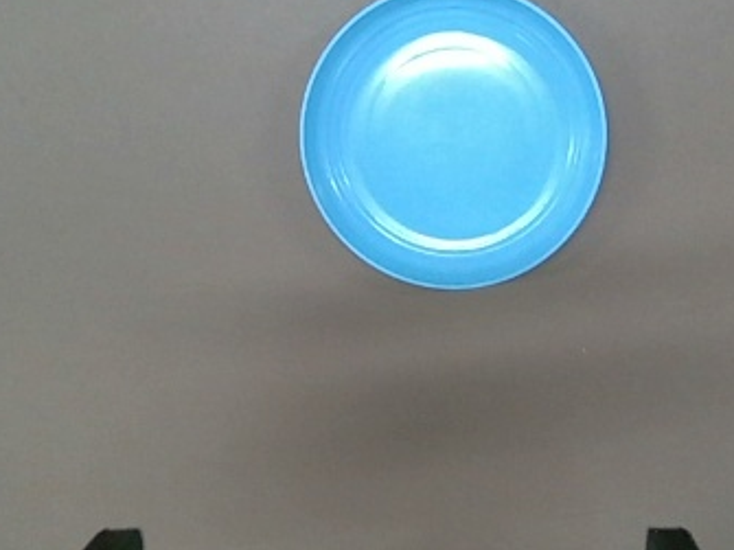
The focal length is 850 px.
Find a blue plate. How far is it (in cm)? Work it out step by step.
Pixel: (452, 130)
Edges: (301, 135), (605, 135)
Apparent span = 605 − 301 = 304 px
Actual span ≈ 19.7 cm
Depth = focal length × actual span ÷ apparent span = 850 × 19.7 ÷ 304 = 55.1 cm
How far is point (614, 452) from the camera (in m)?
0.605
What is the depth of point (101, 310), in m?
0.596
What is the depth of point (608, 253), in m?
0.582
